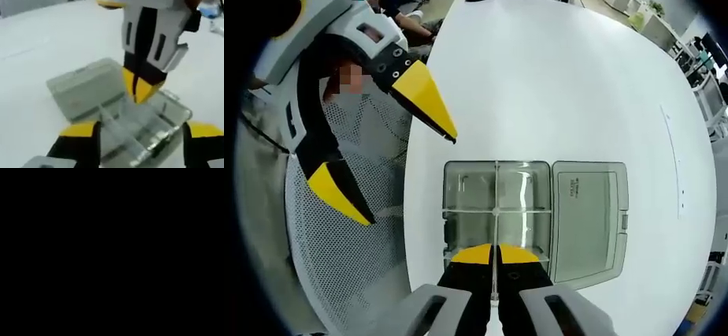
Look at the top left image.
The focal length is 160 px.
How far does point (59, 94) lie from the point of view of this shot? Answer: 29.8 cm
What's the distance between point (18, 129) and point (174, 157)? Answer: 28.3 cm
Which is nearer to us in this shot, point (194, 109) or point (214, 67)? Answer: point (194, 109)
